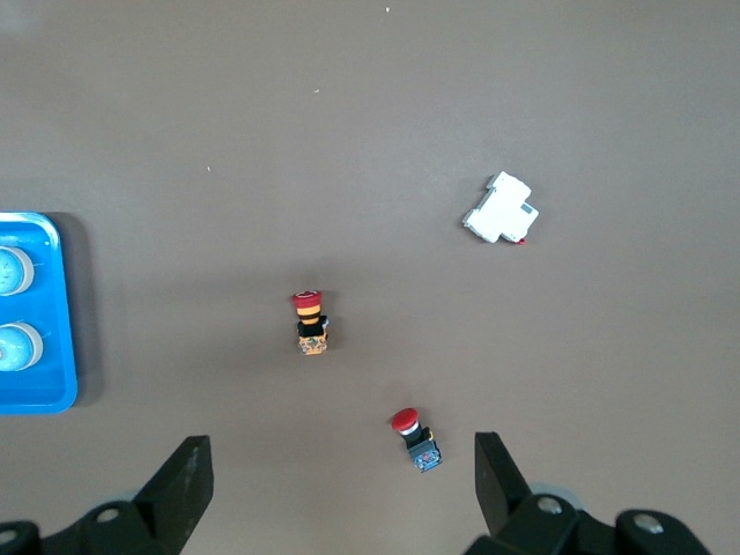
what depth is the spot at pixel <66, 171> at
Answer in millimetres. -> 568 millimetres
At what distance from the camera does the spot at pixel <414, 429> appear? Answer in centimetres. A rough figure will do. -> 58 centimetres
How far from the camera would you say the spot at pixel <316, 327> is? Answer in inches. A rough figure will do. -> 22 inches
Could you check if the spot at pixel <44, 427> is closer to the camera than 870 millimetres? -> Yes
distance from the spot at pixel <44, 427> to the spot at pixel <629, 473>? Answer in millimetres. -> 814 millimetres
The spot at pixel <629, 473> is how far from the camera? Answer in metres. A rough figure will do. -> 0.61 metres
